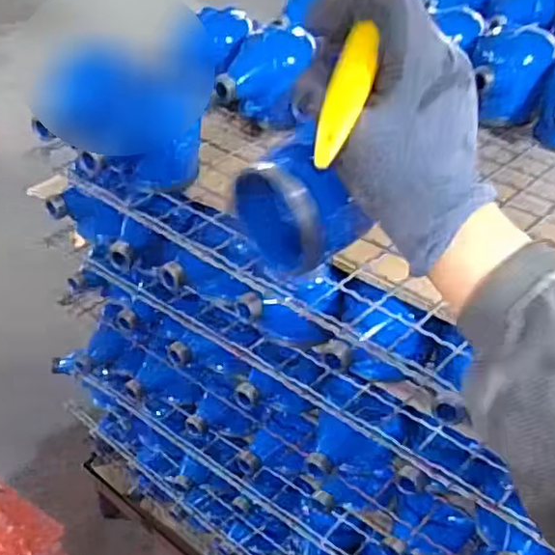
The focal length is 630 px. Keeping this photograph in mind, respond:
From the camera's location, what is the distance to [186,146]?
0.644 meters

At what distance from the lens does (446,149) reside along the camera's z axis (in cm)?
35.6

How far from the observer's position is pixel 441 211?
13.76 inches

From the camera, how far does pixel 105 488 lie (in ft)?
3.371

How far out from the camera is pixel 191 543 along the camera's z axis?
89.1cm

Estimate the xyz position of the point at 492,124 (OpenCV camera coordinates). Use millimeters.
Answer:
(222, -150, 767)

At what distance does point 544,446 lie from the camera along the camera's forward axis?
334 millimetres

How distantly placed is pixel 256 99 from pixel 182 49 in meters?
0.105

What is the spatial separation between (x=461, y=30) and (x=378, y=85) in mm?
504

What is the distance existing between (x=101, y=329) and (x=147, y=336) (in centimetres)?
6.6

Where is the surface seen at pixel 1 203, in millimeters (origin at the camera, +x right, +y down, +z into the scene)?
(-842, -218, 1923)

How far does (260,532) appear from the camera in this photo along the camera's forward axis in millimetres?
752

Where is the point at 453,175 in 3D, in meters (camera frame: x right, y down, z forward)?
(0.085, -0.047, 0.355)

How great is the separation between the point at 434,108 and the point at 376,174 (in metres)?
0.040

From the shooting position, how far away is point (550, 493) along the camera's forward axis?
1.100ft

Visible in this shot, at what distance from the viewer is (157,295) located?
0.657 metres
